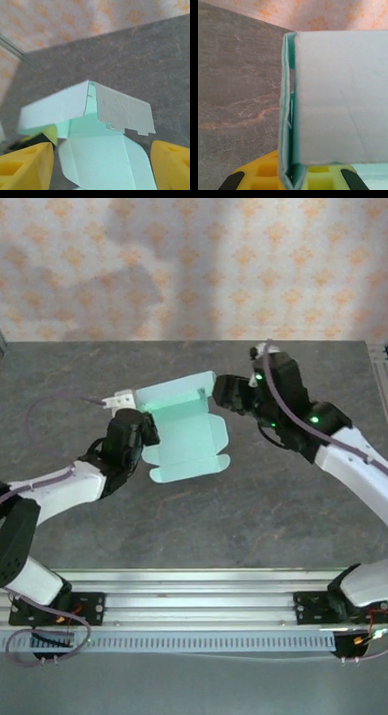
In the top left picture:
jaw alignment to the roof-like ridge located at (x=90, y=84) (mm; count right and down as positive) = -10, -3
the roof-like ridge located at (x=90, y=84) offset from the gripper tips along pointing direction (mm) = 79
